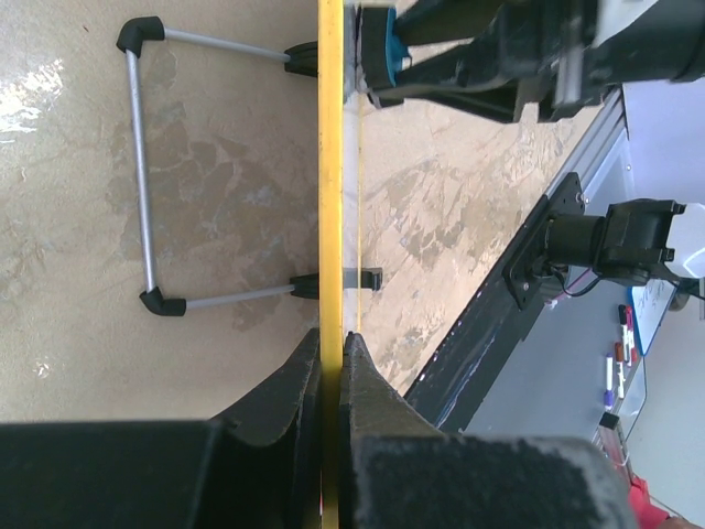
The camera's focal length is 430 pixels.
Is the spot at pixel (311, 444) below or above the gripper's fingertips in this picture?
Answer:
below
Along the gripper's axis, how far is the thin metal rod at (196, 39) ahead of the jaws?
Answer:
approximately 17.3 centimeters
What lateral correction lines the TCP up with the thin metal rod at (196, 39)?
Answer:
8.2 centimeters left
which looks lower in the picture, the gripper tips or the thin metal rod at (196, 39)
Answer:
the gripper tips
